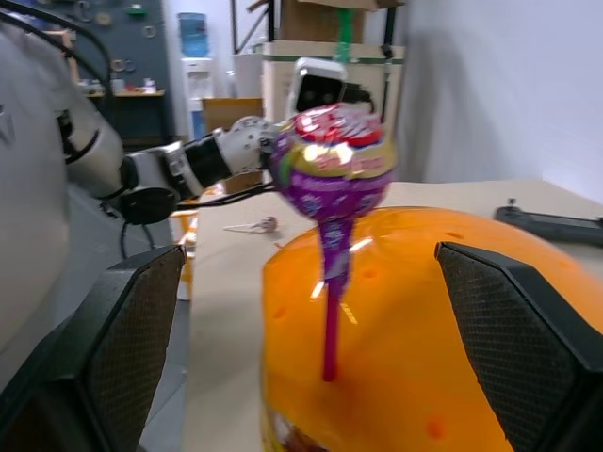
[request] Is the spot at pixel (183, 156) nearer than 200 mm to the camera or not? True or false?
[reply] False
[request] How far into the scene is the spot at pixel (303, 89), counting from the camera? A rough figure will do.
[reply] 335 mm
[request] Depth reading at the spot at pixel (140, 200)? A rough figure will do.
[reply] 394 mm
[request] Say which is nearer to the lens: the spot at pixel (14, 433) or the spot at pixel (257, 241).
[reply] The spot at pixel (14, 433)
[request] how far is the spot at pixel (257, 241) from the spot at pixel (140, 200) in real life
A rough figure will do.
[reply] 231 mm
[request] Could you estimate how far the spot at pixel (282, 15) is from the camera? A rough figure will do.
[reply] 1041 mm
